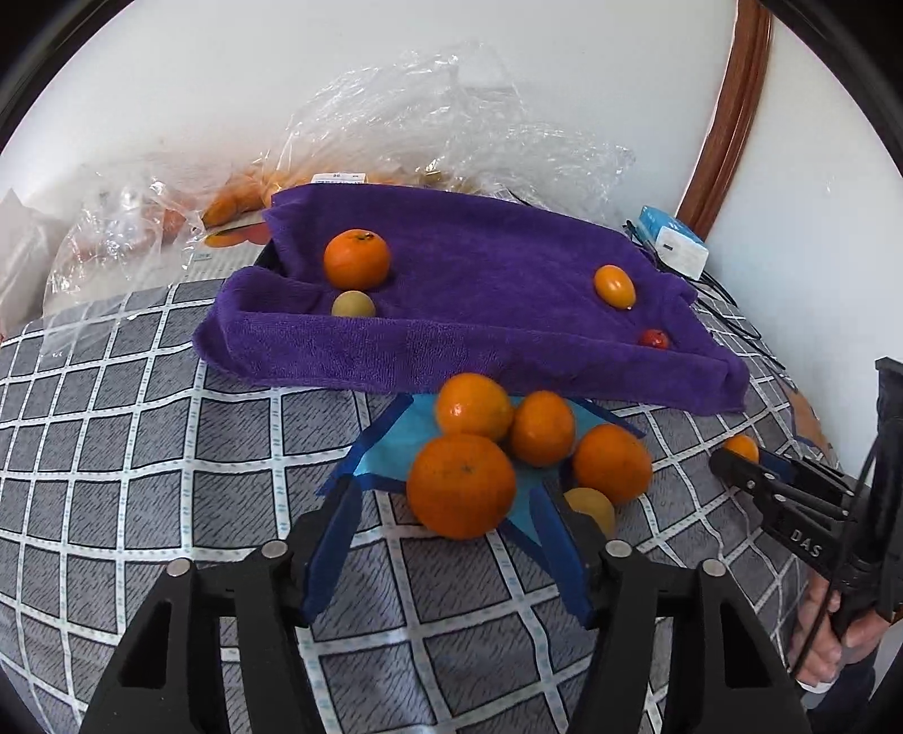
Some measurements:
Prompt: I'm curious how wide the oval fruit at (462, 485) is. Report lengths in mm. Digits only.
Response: 39

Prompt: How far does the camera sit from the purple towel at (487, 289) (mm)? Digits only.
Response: 239

